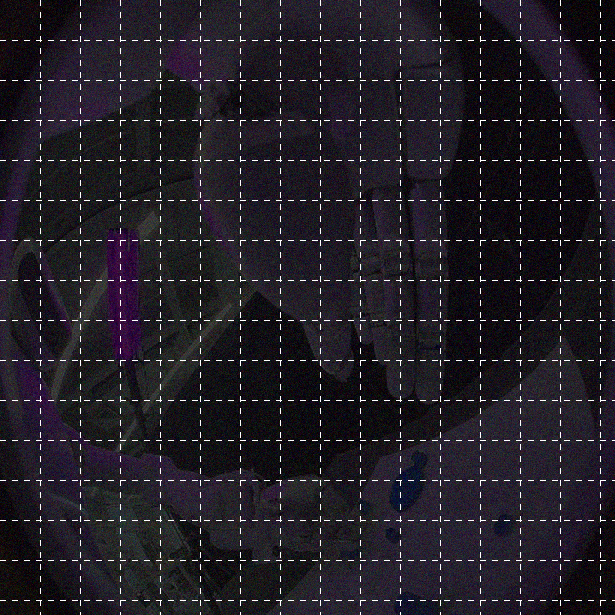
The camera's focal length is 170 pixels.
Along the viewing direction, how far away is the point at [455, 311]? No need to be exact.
570 millimetres
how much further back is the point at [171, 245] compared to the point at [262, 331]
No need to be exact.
728 millimetres
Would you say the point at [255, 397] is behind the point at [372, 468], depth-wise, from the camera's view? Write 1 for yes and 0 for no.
1
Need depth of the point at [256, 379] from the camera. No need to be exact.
1163 millimetres
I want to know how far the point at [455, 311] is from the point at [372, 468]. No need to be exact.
585 millimetres
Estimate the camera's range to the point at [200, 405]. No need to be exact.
1080 millimetres
